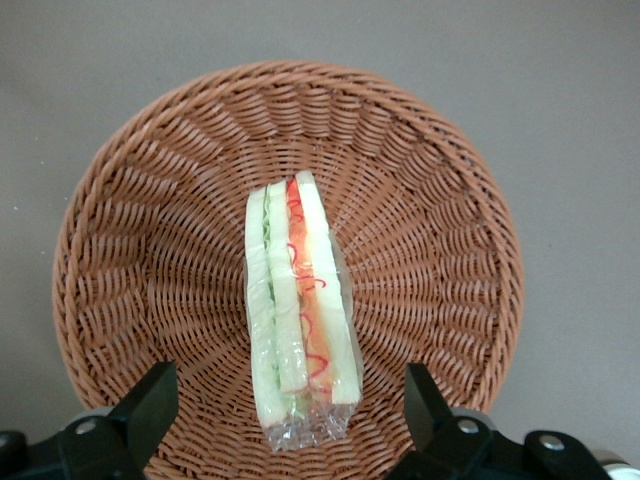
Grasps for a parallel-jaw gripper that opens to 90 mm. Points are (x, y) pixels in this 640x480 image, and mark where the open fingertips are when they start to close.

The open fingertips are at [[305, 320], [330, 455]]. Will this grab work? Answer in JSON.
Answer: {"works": false, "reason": "slips"}

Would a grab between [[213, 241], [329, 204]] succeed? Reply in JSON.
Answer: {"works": false, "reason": "slips"}

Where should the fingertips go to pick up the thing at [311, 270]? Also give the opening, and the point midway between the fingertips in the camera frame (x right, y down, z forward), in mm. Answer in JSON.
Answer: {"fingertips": [[229, 371], [382, 316]], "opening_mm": 84, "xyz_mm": [-9, 51, 198]}

